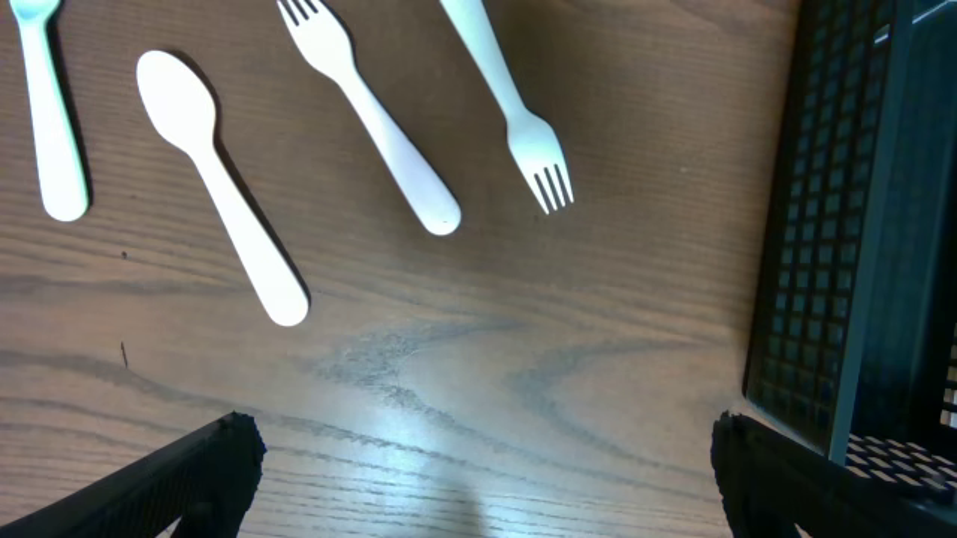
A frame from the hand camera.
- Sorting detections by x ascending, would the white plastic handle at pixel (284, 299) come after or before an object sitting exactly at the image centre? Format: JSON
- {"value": "before"}
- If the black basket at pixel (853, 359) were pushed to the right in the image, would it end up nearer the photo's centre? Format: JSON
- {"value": "no"}
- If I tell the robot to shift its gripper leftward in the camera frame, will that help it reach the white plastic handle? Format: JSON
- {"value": "yes"}
